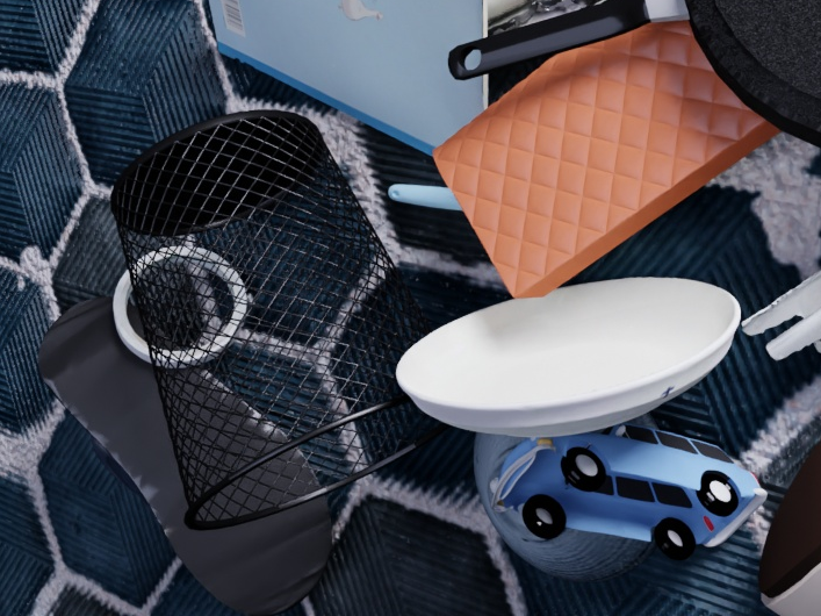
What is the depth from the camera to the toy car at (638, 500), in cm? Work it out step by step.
Opposite edges: (476, 462), (766, 498)
True span across the view ≈ 15.8 cm
Span in the image = sqrt((766 - 476)^2 + (498 - 462)^2) = 292 px
Focal length ≈ 1070 px
Depth = focal length * true span / span in the image = 1070 * 15.8 / 292 = 57.9 cm
